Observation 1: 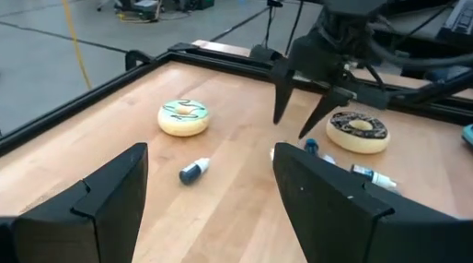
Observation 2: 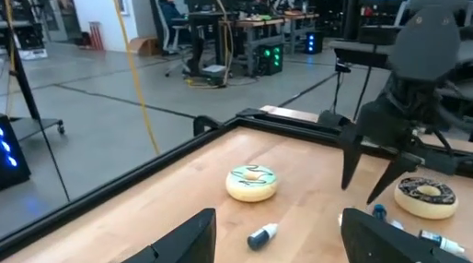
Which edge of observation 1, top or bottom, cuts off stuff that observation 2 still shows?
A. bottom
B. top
B.
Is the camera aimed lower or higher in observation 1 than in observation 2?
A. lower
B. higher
A.
